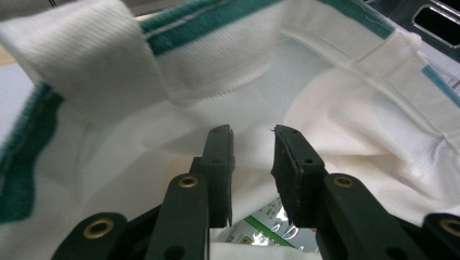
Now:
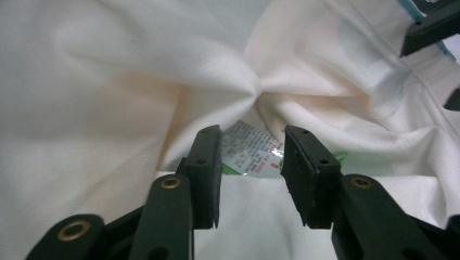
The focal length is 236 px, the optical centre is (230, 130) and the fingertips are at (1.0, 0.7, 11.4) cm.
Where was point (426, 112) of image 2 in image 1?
[458, 176]
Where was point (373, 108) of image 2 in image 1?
[404, 169]
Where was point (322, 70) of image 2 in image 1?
[355, 133]
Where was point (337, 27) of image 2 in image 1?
[371, 97]
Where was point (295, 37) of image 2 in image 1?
[330, 104]
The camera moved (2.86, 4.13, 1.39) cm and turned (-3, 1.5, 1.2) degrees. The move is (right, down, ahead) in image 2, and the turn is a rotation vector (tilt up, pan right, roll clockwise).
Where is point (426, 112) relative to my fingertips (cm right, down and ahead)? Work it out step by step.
In image 1: (458, 176)
Lens distortion: small
With the camera's turn undone = (458, 176) rotated by (3, -1.5, -1.2) degrees = (445, 158)
Shift in y = 158 - 112 = 46 px
Pixels from centre = 158 - 130 = 28 px
Depth = (focal length · move down - pixels from centre · move ahead) / shift = (236 · 4.13 - 28 · 1.39) / 46 = (974.68 - 38.92) / 46 = 935.76 / 46 = 20.3 cm
Right of the camera ≈ 17.1 cm
Down from the camera ≈ -1.6 cm
From the fingertips = (right, down, depth) - fingertips = (17.1, -1.6, 20.3) - (1.0, 0.7, 11.4) = (16.1, -2.3, 8.9) cm
Would the fingertips close on that exact spot? no
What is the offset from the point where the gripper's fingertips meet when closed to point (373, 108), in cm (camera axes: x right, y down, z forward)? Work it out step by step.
In image 1: (404, 169)
Lens distortion: small
With the camera's turn undone = (404, 169) rotated by (3, -1.5, -1.2) degrees = (394, 152)
Shift in y = 152 - 108 = 44 px
Pixels from centre = 152 - 130 = 22 px
Depth = (focal length · move down - pixels from centre · move ahead) / shift = (236 · 4.13 - 22 · 1.39) / 44 = (974.68 - 30.58) / 44 = 944.1 / 44 = 21.5 cm
Right of the camera ≈ 13.2 cm
Down from the camera ≈ -2.0 cm
From the fingertips = (right, down, depth) - fingertips = (13.2, -2.0, 21.5) - (1.0, 0.7, 11.4) = (12.2, -2.7, 10.1) cm
Would the fingertips close on that exact spot? no
